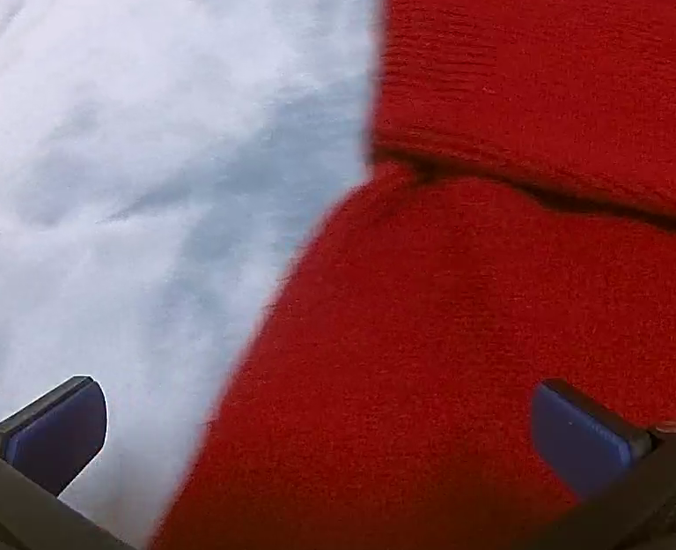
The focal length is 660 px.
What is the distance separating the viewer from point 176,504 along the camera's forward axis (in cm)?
21.3

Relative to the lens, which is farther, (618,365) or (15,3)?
(15,3)

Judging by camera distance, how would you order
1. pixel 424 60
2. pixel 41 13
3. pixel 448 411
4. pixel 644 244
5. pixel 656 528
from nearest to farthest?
pixel 656 528 → pixel 448 411 → pixel 644 244 → pixel 424 60 → pixel 41 13

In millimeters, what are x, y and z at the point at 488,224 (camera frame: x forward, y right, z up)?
(256, 60, 20)

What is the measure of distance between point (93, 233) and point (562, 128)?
0.208m

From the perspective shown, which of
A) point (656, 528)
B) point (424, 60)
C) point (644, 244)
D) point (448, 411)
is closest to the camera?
point (656, 528)

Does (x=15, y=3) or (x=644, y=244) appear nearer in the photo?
(x=644, y=244)

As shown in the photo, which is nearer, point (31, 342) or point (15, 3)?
point (31, 342)

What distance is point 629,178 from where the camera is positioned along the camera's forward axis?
253 millimetres

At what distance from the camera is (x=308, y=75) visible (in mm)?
316

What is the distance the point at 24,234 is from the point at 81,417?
18.1 centimetres

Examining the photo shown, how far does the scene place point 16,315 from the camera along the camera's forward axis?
0.256 meters

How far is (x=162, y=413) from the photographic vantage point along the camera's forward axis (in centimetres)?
23.7

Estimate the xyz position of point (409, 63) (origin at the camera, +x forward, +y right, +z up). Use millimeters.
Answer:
(290, 33, 97)

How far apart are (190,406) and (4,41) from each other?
259mm

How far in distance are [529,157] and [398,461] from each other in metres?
0.131

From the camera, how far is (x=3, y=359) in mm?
247

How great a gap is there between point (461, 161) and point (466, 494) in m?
0.132

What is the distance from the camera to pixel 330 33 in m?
0.331

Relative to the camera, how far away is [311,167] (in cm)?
28.9

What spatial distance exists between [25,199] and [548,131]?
0.239m

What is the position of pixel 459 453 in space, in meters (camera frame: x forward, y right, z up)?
(0.217, 0.041, -0.062)

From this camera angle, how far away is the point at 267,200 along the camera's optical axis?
28.1 cm
